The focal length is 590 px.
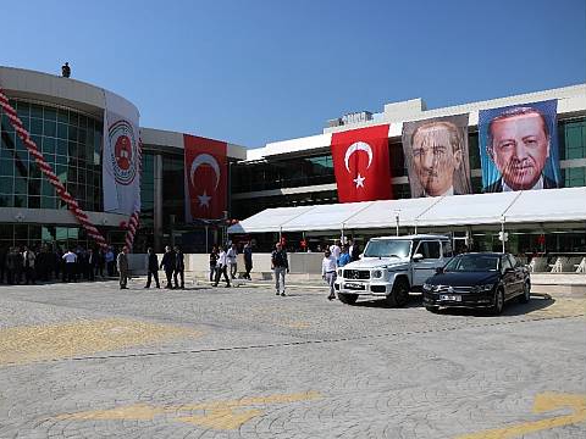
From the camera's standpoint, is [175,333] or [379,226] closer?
[175,333]

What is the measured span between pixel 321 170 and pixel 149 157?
49.5 feet

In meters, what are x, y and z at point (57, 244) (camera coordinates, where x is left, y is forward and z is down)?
(14.59, 36.13, 1.56)

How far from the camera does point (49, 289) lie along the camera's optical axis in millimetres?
22219

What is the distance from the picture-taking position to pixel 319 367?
299 inches

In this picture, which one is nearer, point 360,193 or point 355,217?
point 355,217

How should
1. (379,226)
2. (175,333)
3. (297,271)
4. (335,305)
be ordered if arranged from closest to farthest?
(175,333)
(335,305)
(297,271)
(379,226)

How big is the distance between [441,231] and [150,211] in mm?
25577

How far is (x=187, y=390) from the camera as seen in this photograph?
6268mm

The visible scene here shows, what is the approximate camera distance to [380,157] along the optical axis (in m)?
45.1

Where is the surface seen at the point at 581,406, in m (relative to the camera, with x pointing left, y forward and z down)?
(-2.67, 5.68, 1.74)

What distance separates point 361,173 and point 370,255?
29087 mm

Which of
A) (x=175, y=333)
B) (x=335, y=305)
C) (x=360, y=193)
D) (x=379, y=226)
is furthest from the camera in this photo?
(x=360, y=193)

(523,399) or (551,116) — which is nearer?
(523,399)

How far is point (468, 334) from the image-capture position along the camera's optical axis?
10.7m

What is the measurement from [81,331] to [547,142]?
33.9 meters

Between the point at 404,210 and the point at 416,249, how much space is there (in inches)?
705

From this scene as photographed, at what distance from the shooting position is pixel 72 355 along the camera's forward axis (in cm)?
830

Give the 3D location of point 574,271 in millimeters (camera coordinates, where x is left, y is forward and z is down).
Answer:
(-11831, 25783, 2186)

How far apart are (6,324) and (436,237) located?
37.8 ft

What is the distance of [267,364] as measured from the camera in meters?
7.76

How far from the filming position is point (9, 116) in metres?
33.6

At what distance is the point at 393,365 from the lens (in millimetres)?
7759
